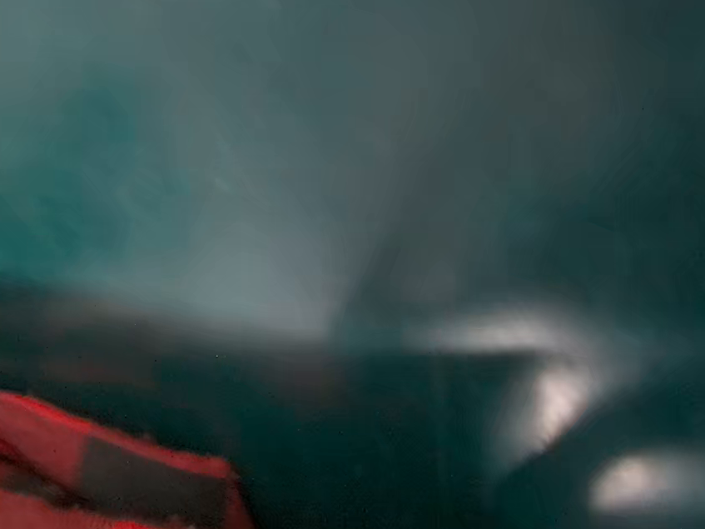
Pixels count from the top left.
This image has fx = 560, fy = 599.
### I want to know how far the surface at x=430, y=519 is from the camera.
10.3 centimetres

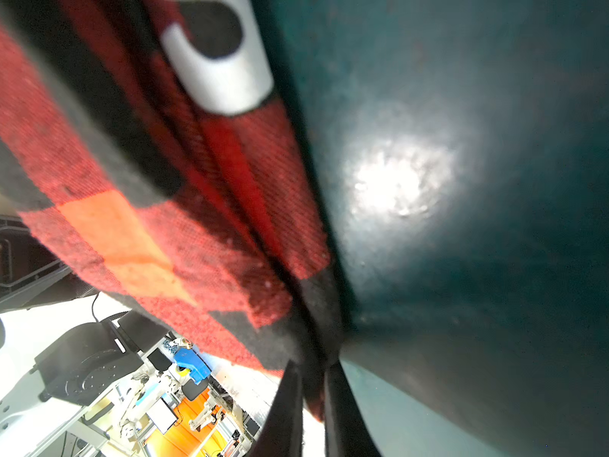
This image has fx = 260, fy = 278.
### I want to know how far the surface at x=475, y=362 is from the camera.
5.8 centimetres

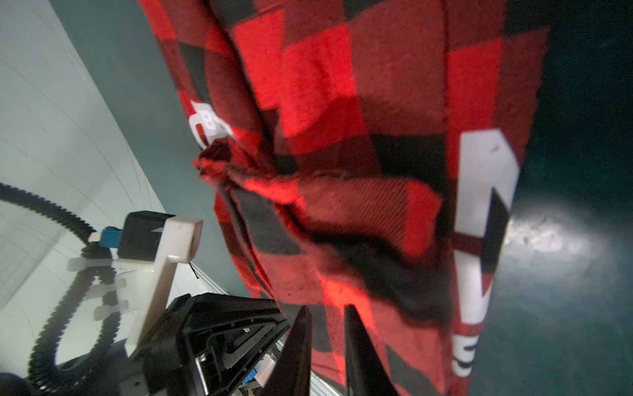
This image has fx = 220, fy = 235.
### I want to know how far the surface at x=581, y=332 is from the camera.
8.7 centimetres

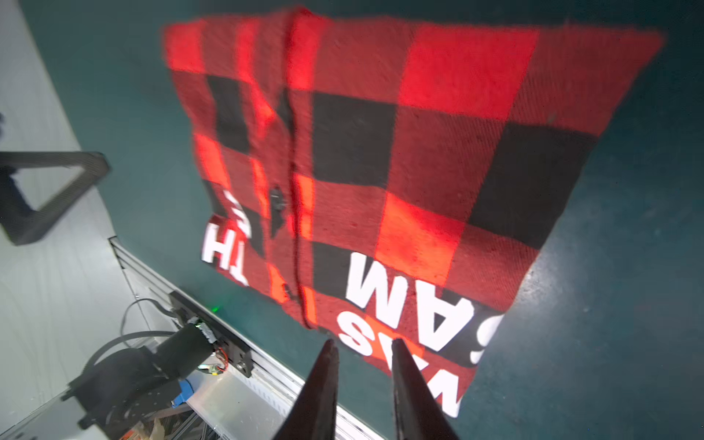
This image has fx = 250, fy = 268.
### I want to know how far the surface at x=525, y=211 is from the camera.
10.3 centimetres

